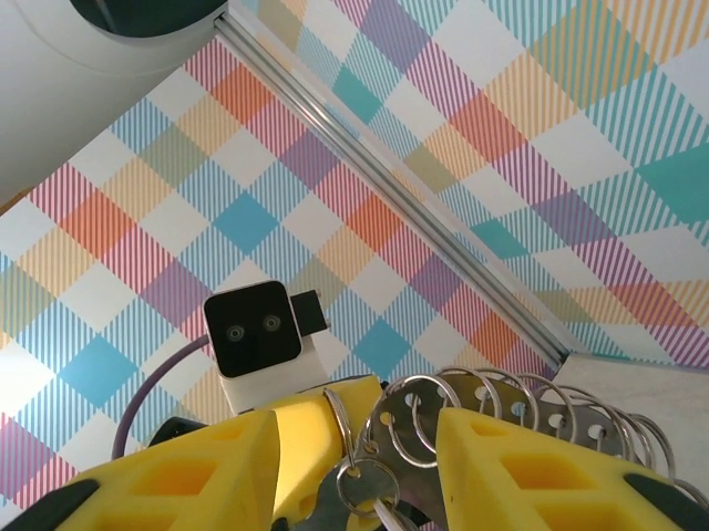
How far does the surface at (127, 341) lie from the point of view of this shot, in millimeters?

It's 725 millimeters away.

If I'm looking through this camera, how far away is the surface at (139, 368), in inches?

28.5 inches.

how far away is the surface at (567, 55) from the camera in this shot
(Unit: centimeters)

Looks like 42.7 centimeters.

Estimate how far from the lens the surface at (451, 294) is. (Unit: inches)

About 34.8 inches.

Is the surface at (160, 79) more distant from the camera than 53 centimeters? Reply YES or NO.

YES

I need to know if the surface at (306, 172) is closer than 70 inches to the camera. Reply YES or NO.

YES

